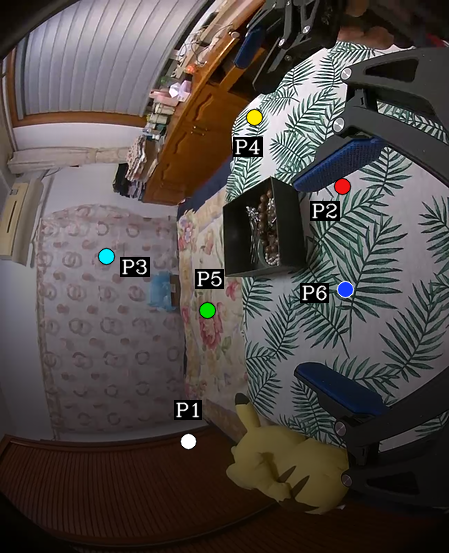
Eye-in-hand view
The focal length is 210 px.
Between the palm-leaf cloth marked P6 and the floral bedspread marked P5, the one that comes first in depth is the palm-leaf cloth.
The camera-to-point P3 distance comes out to 1.796m.
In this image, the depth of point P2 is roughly 0.237m.
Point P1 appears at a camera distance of 0.941m.
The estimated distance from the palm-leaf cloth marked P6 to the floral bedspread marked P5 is 0.987m.
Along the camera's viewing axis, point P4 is 0.383m out.
